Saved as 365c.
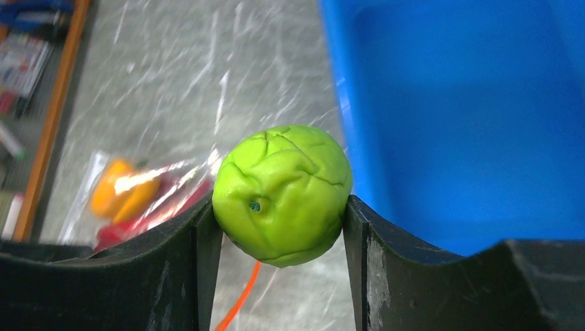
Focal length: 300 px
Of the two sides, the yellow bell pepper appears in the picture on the left.
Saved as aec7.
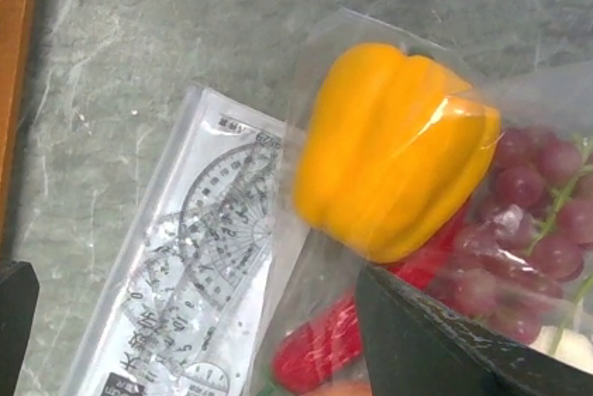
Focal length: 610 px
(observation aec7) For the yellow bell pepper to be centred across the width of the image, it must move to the left.
